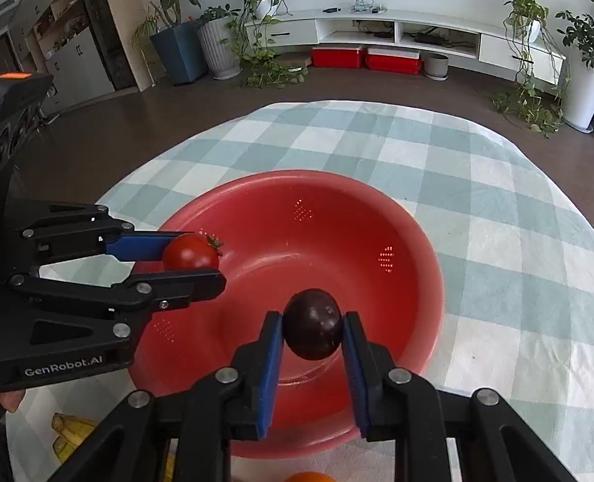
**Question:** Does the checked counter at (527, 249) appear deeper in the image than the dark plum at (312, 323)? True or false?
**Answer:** True

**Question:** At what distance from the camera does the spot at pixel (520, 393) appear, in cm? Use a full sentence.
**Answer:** The range from the camera to the spot at pixel (520, 393) is 13.7 cm.

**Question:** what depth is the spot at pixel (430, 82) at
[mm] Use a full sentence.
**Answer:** The camera sees the spot at pixel (430, 82) at a depth of 1491 mm.

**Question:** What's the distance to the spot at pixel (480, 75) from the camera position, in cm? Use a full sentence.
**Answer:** The spot at pixel (480, 75) has a depth from the camera of 154.3 cm.

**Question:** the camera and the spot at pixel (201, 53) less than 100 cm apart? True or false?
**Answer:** False

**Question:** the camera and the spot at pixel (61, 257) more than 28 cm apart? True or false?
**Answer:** False

